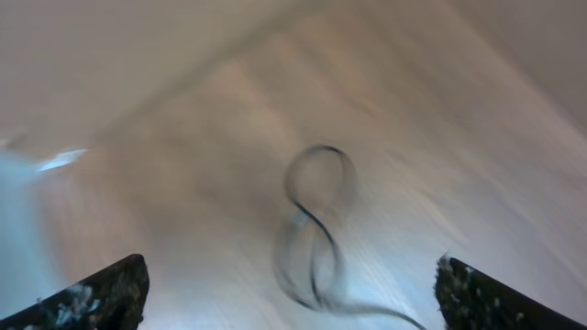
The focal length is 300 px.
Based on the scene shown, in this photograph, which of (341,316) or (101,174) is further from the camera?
(101,174)

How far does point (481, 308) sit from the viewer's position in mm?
72

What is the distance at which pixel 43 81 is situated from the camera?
381 millimetres

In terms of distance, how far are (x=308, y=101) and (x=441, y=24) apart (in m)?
0.28

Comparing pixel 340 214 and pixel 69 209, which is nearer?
pixel 340 214

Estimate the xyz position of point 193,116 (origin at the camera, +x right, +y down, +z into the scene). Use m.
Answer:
(-0.174, -0.083, 0.510)

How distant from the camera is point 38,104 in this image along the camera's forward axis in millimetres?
403

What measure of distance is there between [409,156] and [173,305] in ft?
1.39

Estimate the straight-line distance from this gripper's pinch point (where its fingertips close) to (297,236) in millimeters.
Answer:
363

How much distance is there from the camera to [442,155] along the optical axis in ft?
1.53

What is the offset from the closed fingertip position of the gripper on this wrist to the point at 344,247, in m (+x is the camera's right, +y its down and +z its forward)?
(0.075, 0.087, 0.348)

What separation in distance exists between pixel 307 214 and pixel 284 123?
0.510 ft

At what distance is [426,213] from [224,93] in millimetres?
383

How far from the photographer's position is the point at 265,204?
466 millimetres

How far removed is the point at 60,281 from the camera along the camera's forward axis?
1.498 feet

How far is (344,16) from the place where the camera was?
1.773 ft

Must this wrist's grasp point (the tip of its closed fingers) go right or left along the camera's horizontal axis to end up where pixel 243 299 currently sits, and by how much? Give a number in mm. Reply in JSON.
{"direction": "left", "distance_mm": 73}

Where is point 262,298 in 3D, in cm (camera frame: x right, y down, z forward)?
(-4.6, 19.3, 43.2)

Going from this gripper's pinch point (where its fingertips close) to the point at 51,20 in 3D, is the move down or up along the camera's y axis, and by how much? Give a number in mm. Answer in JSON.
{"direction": "up", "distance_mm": 196}

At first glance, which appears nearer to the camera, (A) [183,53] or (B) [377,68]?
(A) [183,53]

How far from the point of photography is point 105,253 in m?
0.46

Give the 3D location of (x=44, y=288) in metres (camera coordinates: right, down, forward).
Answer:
(-0.386, 0.190, 0.456)

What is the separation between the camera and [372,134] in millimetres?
483

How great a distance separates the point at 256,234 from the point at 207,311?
13.0 cm

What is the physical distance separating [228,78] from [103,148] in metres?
0.25
